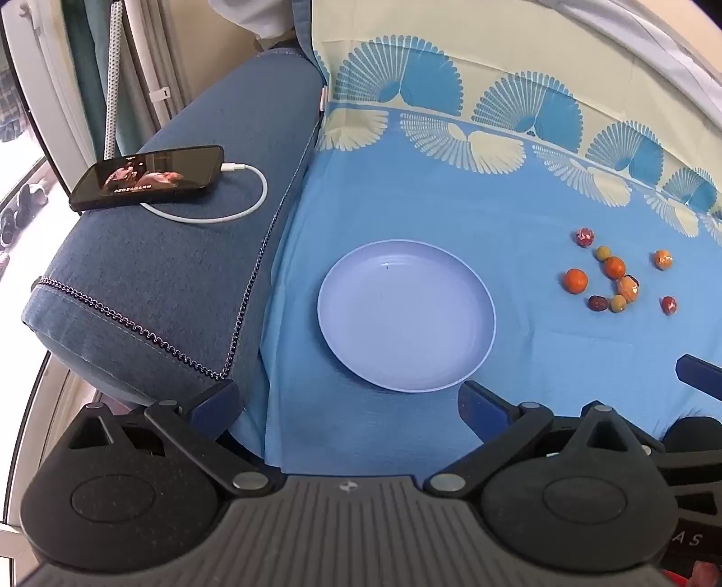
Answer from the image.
Tell me how wide the empty pale lilac plate at (406, 316) is. In metres, please. Roughly is fine. -> approximately 0.20 metres
How far off is the phone at (149, 176) from the patterned cloth backrest at (497, 90)? In metres, please. Roughly is fine. -> approximately 0.65 metres
Tell me the distance from the viewpoint to the empty pale lilac plate at (406, 316). In metres, please. Roughly is fine. -> approximately 0.38 metres
